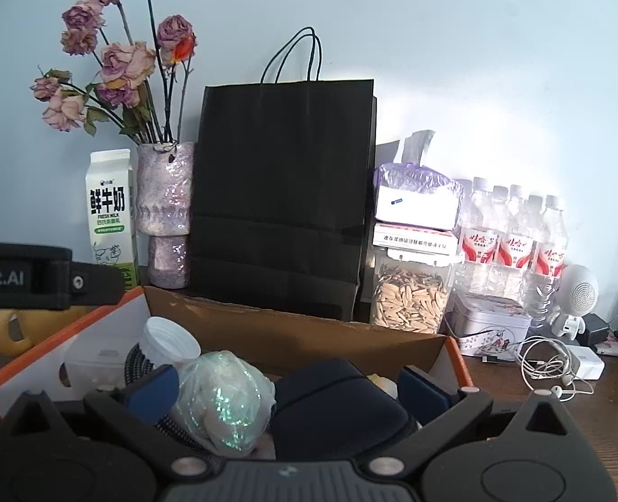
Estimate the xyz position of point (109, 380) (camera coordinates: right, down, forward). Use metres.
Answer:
(-0.134, 0.085, 0.185)

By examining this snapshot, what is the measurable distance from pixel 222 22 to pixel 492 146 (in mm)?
510

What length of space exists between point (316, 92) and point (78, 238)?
693mm

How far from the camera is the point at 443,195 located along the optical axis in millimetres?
368

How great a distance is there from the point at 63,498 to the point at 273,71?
58.1 centimetres

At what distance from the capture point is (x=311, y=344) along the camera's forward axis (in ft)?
1.033

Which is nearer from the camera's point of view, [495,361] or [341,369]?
[341,369]

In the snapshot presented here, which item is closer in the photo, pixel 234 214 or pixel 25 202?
pixel 234 214

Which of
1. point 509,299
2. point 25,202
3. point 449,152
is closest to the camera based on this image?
point 509,299

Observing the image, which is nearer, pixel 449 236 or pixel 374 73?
pixel 449 236

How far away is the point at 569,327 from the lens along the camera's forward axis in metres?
0.415

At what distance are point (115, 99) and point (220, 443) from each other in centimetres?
46.0

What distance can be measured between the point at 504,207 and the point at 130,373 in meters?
0.509

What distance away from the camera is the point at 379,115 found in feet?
1.592

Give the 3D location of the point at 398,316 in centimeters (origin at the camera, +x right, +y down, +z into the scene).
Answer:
(11.8, 8.3, 42.3)

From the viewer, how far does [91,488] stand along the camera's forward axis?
0.122 ft

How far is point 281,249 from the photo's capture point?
45.7cm

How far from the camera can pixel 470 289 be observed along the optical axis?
45.2cm

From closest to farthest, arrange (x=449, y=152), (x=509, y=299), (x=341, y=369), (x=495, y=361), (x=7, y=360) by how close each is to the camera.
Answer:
(x=341, y=369), (x=7, y=360), (x=495, y=361), (x=509, y=299), (x=449, y=152)

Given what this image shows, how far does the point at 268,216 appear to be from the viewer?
45.5cm

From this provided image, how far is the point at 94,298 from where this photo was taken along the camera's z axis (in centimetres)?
12.8

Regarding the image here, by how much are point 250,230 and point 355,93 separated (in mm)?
233

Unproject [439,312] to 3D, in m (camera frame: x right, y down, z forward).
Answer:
(0.171, 0.076, 0.409)
